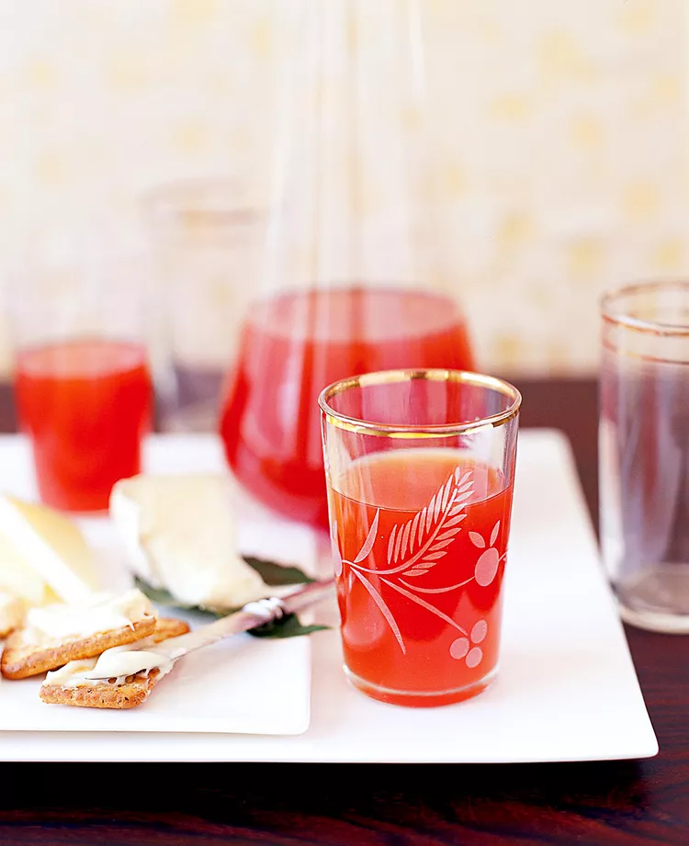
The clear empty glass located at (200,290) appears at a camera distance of 32.9 inches.
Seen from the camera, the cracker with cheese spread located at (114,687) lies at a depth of 20.5 inches.
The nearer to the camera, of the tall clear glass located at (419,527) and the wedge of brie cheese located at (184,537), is the tall clear glass.
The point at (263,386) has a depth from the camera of 26.0 inches.
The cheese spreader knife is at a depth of 21.9 inches.
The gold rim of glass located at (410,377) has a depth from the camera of 22.4 inches.
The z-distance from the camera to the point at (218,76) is 36.7 inches.
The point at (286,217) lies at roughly 26.4 inches from the camera.
